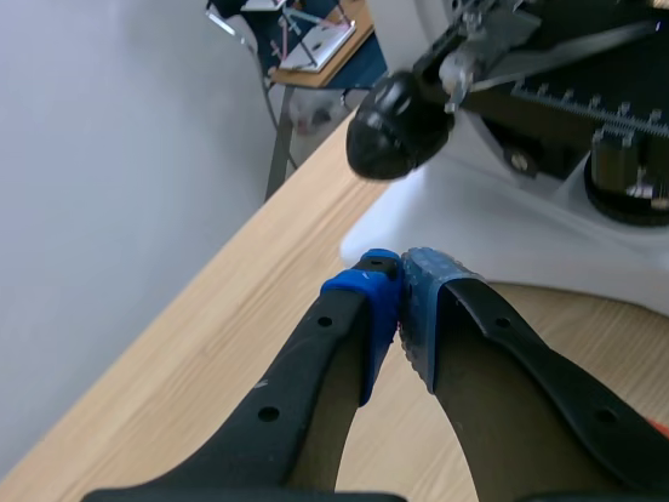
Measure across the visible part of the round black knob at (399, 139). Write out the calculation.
Physical span ≈ 4.9 cm
Endpoints: (363, 101), (422, 164)
Apparent span = √((422 − 363)² + (164 − 101)²) = 86 px
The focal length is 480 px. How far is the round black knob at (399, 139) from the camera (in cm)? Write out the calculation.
Distance = focal length × physical span ÷ apparent span = 480 × 4.9 ÷ 86 = 27.3 cm
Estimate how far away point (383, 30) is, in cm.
26.1
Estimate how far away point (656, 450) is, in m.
0.063
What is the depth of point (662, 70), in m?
0.154
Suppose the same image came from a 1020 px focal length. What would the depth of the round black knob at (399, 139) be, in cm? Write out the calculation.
Distance = focal length × physical span ÷ apparent span = 1020 × 4.9 ÷ 86 = 58.1 cm
